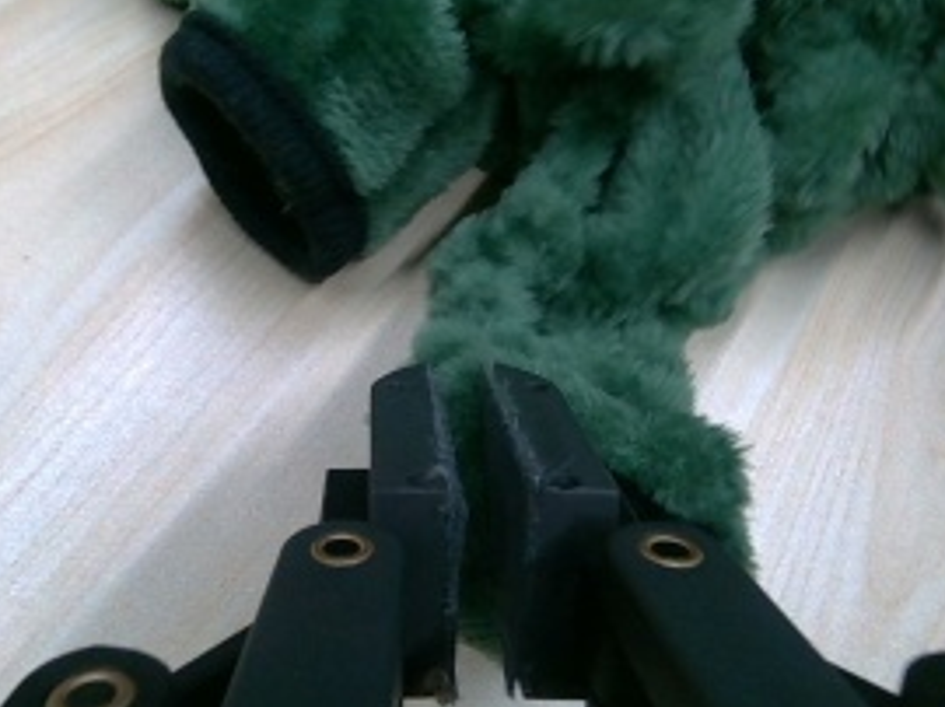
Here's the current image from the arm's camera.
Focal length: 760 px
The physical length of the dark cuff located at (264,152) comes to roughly 4 cm.
